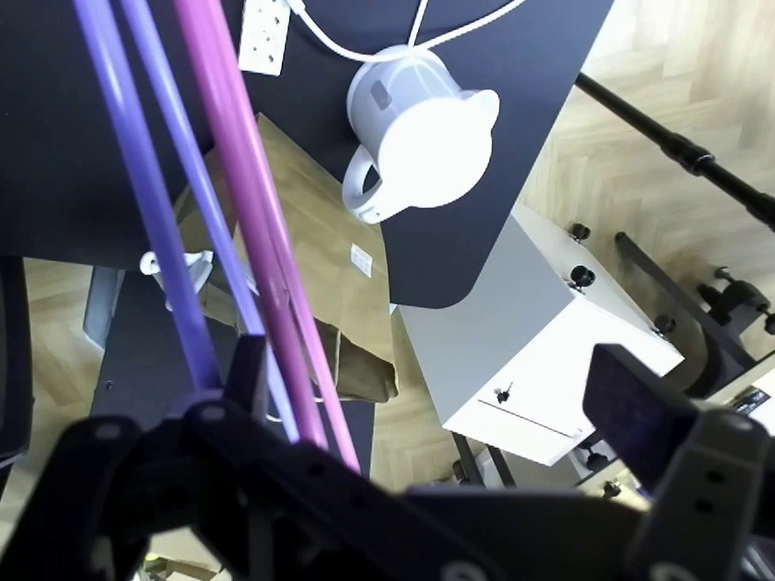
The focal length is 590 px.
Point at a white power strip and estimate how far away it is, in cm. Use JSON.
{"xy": [255, 61], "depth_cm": 69.3}
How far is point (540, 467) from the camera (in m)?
2.11
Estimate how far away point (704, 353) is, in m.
2.08
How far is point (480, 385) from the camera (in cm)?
143.5
